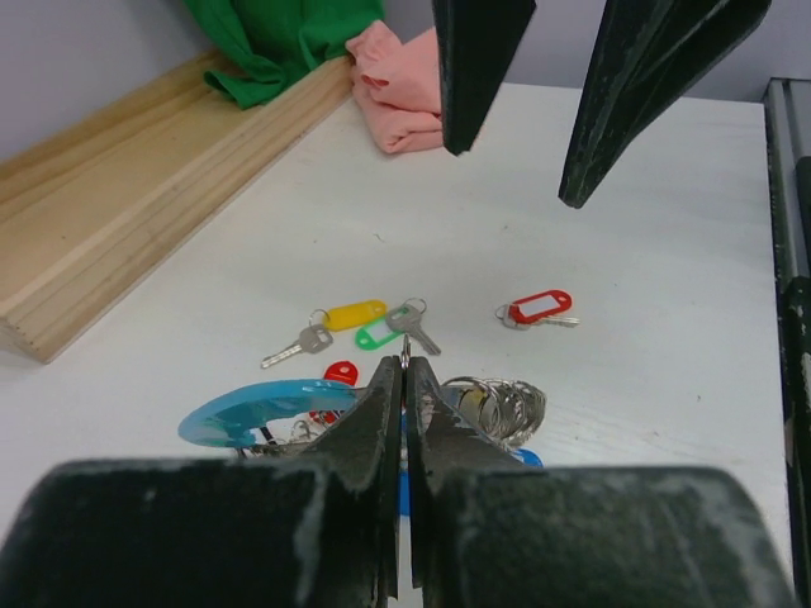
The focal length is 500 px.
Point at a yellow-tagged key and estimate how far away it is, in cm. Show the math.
Location: (350, 316)
Edges: (323, 322), (386, 307)
Size in pixels = √((386 - 323)² + (322 - 307)²) = 65 px
True size ≈ 4.8 cm
Depth = focal length · true size / size in pixels = 500 · 4.8 / 65 = 36.9 cm
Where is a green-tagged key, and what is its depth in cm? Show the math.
Location: (375, 335)
Edges: (356, 344), (388, 328)
Size in pixels = √((388 - 356)² + (344 - 328)²) = 36 px
True size ≈ 2.5 cm
Depth = focal length · true size / size in pixels = 500 · 2.5 / 36 = 34.7 cm
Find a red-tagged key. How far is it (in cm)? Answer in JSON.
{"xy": [550, 303], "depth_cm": 36.0}
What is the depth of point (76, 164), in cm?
56.8
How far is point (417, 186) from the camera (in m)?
0.493
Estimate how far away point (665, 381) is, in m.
0.305
